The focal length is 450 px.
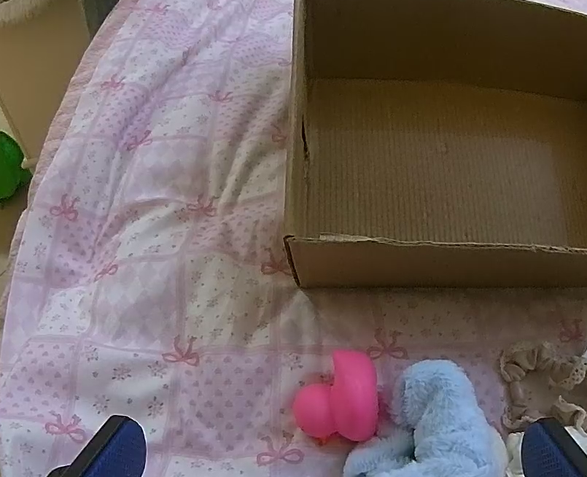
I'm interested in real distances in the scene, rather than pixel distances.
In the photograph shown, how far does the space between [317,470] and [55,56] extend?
0.83 m

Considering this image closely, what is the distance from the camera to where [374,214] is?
31.6 cm

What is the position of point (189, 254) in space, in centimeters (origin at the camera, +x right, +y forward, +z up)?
(-7.0, 29.7, -1.0)

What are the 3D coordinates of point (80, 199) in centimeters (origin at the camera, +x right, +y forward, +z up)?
(-17.6, 34.2, 3.5)

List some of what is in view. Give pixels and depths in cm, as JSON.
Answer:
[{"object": "pink plush toy", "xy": [338, 400], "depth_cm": 20.9}, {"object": "fluffy light blue toy", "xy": [432, 469], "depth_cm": 16.0}, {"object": "bed", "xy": [164, 198], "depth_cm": 34.1}, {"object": "empty cardboard box", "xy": [498, 269], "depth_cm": 23.5}]

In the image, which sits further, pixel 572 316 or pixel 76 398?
pixel 572 316

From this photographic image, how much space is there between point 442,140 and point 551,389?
20.3 cm

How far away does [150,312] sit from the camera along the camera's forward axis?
0.905ft

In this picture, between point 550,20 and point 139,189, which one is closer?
point 550,20

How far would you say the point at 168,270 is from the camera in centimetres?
29.0

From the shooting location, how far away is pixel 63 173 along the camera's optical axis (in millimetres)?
343

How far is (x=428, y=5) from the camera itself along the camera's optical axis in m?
0.27

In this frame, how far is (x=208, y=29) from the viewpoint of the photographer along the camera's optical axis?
481mm

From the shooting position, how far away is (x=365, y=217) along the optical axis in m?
0.32

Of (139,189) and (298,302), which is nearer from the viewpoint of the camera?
(298,302)

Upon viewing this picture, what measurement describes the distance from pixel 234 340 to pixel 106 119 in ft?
0.78

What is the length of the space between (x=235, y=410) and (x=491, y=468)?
141mm

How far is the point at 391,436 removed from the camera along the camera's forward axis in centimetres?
20.9
